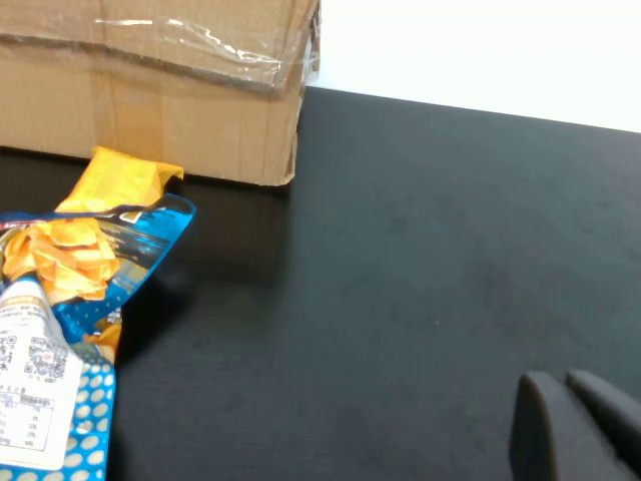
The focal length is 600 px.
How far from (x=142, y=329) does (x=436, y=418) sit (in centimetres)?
17.9

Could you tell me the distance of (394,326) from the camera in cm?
39.3

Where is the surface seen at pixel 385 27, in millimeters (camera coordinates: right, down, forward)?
(71, -214, 590)

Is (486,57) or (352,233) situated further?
(486,57)

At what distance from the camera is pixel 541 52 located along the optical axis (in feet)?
1.982

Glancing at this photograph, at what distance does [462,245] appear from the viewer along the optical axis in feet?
1.525

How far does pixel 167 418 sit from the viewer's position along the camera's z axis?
1.044ft

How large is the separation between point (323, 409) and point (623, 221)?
0.342 metres

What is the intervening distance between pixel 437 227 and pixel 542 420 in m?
0.383

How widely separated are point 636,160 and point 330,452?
466mm

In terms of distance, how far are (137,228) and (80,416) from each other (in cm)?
12.3

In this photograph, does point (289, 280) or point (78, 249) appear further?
point (289, 280)

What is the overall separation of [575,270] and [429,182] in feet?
0.441

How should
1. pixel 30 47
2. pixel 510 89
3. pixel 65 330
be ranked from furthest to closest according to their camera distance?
1. pixel 510 89
2. pixel 30 47
3. pixel 65 330

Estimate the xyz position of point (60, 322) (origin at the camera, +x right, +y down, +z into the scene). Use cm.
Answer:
(-13.0, 3.9, 31.4)

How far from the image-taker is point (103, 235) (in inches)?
13.77

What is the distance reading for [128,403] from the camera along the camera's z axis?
0.320 meters

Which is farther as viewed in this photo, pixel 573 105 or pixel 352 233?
pixel 573 105

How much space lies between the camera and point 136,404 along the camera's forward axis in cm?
32.1

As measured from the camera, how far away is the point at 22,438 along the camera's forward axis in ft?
0.842

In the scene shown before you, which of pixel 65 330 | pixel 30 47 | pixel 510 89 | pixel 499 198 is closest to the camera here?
pixel 65 330

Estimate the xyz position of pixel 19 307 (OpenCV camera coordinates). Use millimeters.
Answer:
(-141, 29, 294)

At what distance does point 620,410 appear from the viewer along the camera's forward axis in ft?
0.319
